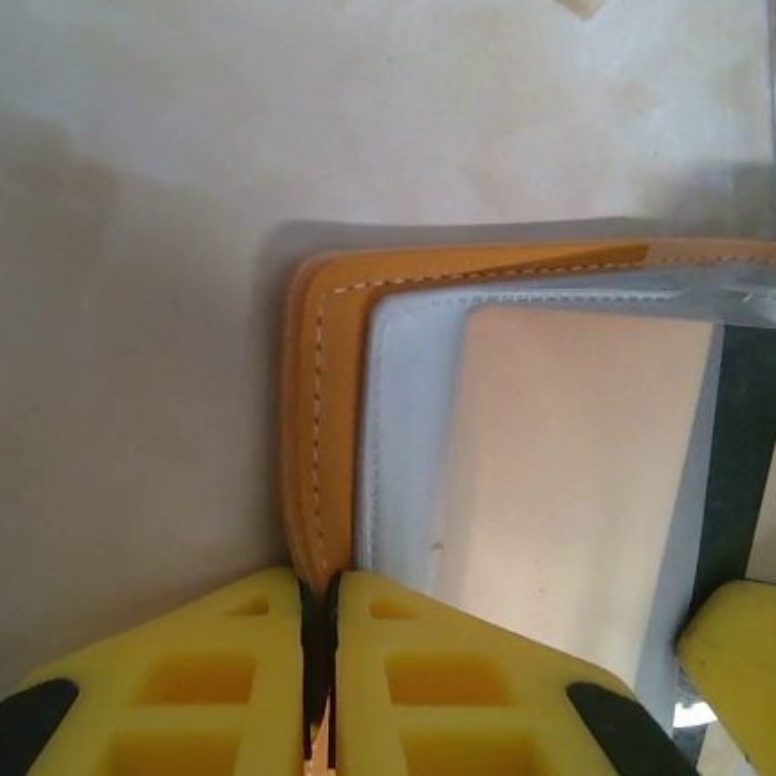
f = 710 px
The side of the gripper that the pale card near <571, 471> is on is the right.
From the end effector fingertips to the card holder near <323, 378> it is three centimetres.
